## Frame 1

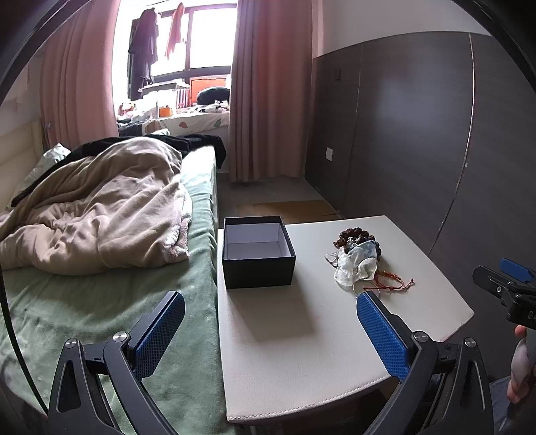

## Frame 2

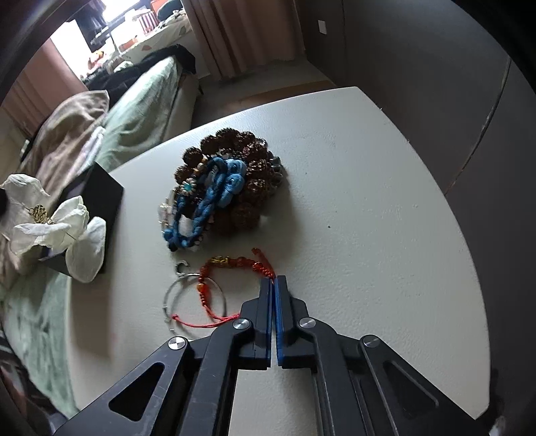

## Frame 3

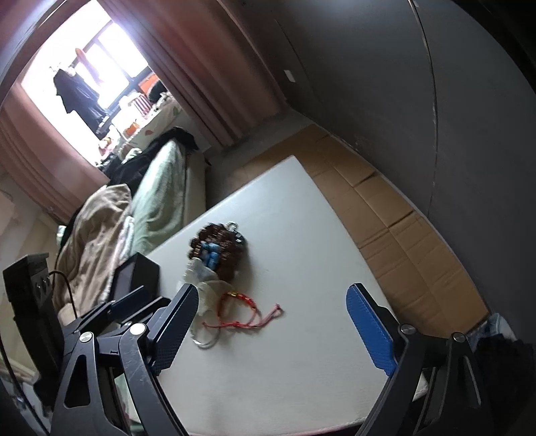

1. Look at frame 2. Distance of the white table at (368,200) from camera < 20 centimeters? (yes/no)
Yes.
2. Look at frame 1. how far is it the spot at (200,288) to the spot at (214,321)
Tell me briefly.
Roughly 6.5 centimeters in a straight line.
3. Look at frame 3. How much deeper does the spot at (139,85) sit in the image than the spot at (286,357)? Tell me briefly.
The gap is 148.8 centimeters.
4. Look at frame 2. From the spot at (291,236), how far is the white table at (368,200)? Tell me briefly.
Straight line: 6.2 centimeters.
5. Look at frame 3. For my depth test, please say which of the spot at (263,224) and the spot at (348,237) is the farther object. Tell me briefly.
The spot at (263,224) is further away.
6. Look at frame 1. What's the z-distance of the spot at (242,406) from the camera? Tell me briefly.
Depth: 16.3 centimeters.
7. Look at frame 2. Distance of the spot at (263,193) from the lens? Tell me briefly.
13.9 centimeters or so.
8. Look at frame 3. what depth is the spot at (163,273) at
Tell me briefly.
I'd say 34.6 centimeters.
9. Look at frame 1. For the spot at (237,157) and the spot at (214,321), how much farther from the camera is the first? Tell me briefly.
Just about 133.1 centimeters.
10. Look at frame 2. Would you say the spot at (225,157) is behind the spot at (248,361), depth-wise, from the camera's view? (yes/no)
Yes.
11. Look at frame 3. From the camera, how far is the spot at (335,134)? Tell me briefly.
It's 102.2 centimeters away.
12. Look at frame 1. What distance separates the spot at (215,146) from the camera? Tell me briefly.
About 126.0 centimeters.
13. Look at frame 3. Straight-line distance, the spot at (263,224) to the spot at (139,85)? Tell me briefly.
I get 273.5 centimeters.
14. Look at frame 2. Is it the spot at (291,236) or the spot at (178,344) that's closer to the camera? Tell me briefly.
That's the spot at (178,344).
